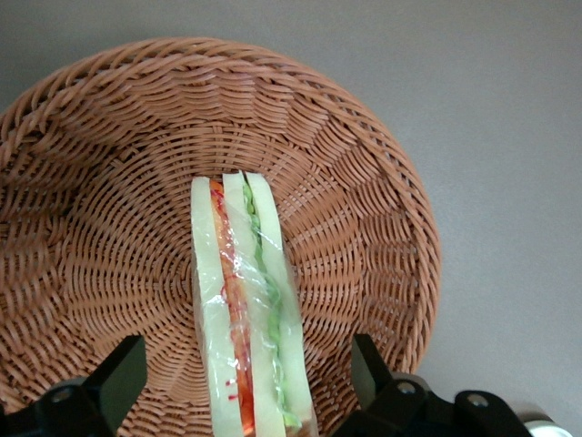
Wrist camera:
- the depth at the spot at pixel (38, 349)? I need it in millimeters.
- around 236 millimetres
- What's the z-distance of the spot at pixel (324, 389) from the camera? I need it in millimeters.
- around 267 millimetres
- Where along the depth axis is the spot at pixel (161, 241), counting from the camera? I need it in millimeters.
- around 248 millimetres
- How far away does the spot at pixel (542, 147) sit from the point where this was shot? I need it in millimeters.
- around 261 millimetres
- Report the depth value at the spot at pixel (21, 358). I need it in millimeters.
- around 229 millimetres
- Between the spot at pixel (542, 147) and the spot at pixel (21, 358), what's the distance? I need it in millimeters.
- around 391 millimetres
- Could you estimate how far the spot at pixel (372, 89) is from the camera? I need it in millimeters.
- around 243 millimetres
